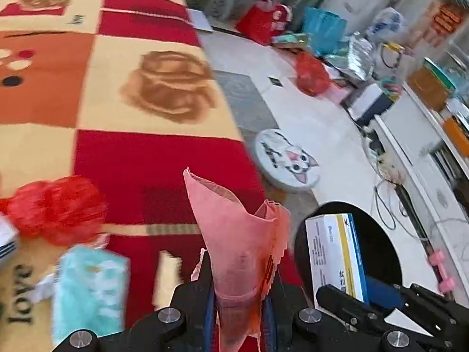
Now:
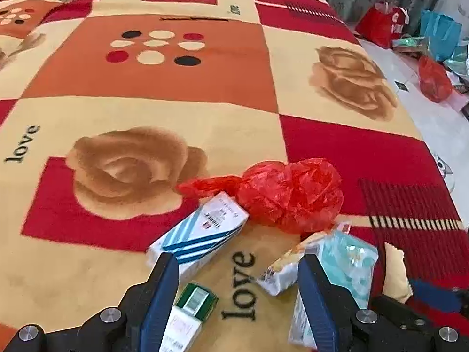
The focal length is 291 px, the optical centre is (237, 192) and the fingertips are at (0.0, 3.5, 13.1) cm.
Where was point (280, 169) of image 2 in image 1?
[37, 190]
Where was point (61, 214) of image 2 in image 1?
out of view
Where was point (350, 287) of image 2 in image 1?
[92, 297]
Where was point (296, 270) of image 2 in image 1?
[52, 281]
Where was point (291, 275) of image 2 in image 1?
[48, 285]
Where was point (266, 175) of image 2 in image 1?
[23, 196]
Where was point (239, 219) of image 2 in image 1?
[8, 236]
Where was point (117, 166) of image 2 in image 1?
out of view
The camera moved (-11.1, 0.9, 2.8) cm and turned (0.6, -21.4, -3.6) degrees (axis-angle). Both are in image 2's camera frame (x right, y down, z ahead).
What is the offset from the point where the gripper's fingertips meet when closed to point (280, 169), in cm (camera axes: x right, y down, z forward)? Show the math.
In image 1: (37, 190)
Lens distortion: too large to triangulate
Estimated depth ≈ 20.9 cm
Right of the camera = (x - centre x) * depth / focal length = (280 - 237) * 20.9 / 291 = 3.1 cm
Down from the camera = (y - centre y) * depth / focal length = (169 - 192) * 20.9 / 291 = -1.7 cm
From the fingertips = (right, down, depth) - fingertips = (3.1, -1.7, 20.9) - (0.0, 3.5, 13.1) = (3.1, -5.2, 7.8) cm
Is that point where the fingertips would close? no
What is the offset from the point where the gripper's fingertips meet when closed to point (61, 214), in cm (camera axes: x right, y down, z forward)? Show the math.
In image 1: out of view, so can't triangulate
Estimated depth ≈ 21.4 cm
Right of the camera ≈ -14.9 cm
Down from the camera ≈ 1.8 cm
From the fingertips = (right, down, depth) - fingertips = (-14.9, 1.8, 21.4) - (0.0, 3.5, 13.1) = (-14.9, -1.7, 8.3) cm
Is that point where the fingertips would close? no
